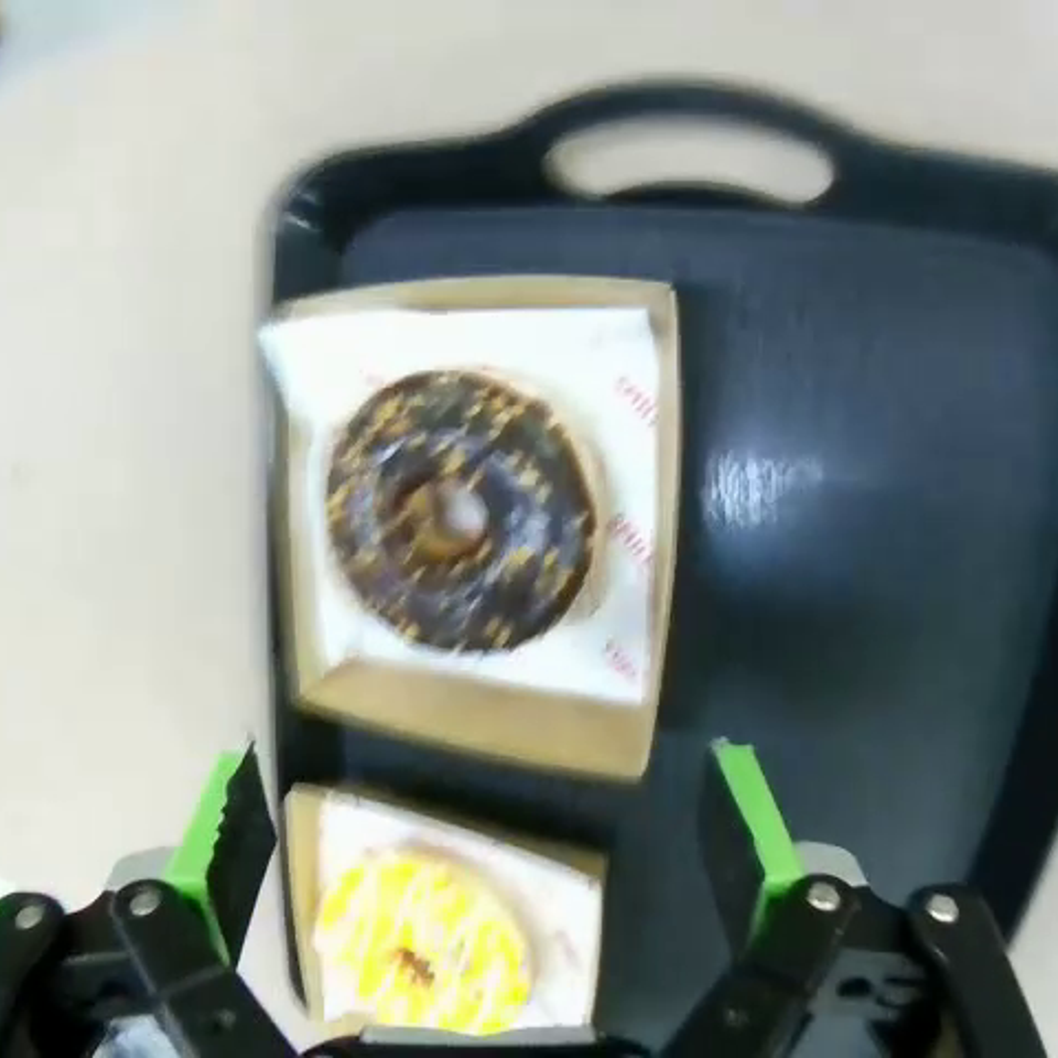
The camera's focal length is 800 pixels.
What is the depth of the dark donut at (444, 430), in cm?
24.3
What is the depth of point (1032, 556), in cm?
19.9
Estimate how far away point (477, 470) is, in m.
0.236
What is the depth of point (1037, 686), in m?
0.202
